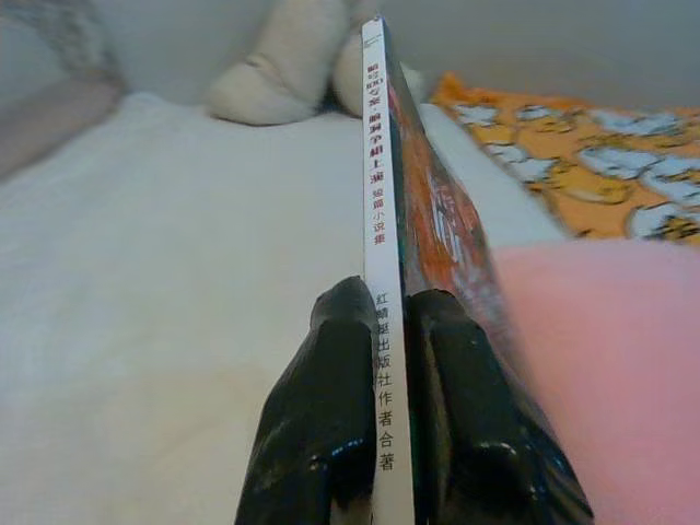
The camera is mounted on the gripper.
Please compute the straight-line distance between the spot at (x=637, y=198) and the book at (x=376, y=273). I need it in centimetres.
70.7 centimetres
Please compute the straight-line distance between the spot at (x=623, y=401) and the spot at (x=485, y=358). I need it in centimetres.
17.1 centimetres
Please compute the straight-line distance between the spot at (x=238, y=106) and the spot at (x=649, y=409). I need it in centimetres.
89.0 centimetres
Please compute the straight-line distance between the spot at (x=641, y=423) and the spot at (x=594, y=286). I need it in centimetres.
9.3 centimetres
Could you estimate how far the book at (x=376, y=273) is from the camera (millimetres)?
94 millimetres
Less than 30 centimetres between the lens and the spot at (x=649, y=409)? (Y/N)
Y
